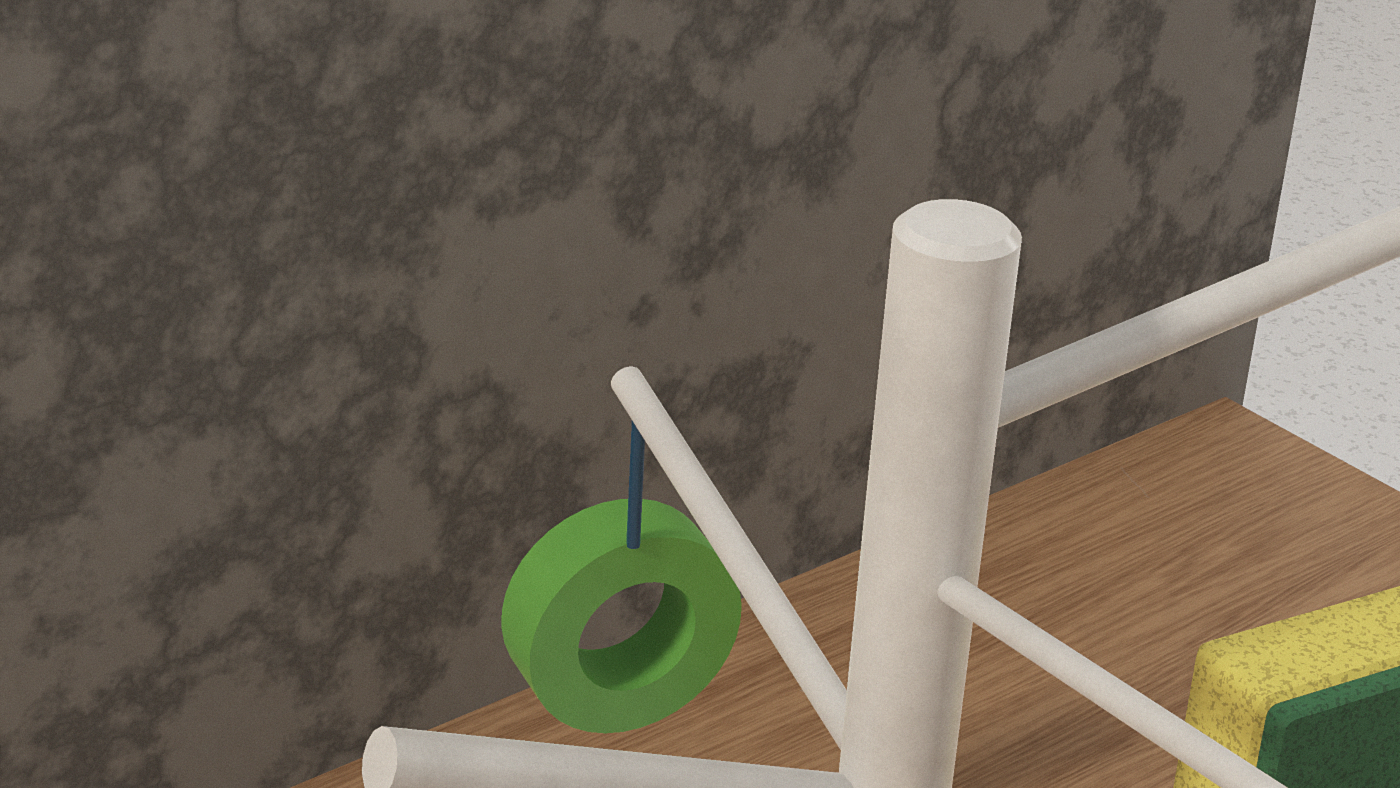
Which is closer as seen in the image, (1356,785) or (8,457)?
(1356,785)

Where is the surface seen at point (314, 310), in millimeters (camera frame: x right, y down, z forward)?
(-103, -22, 679)

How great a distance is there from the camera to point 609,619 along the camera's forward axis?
0.808 m

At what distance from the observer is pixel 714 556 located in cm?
63.3

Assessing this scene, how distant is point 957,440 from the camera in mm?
464

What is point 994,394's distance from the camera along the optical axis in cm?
46.4

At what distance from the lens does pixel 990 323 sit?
45.4cm

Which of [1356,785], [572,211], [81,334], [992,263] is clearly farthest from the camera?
[572,211]

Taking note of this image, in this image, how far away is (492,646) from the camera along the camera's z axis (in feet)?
2.555

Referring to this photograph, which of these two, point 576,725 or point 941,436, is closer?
point 941,436

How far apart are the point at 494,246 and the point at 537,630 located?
0.443ft

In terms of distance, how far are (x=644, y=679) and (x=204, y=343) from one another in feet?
0.471

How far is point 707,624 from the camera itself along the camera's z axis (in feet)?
2.110

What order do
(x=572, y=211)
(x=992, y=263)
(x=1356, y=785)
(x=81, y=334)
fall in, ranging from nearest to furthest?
(x=992, y=263), (x=1356, y=785), (x=81, y=334), (x=572, y=211)

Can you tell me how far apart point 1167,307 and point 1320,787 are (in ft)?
0.379

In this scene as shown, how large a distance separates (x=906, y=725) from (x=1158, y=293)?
46.0 cm

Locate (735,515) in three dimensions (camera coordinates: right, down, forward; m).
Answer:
(0.012, 0.039, 0.826)

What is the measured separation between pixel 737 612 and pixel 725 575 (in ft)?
0.042

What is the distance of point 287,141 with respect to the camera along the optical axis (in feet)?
2.133

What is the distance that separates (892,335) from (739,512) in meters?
0.371

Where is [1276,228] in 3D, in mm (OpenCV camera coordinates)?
(608, -174, 2687)

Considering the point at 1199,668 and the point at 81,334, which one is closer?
the point at 1199,668

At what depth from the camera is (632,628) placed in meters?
0.817
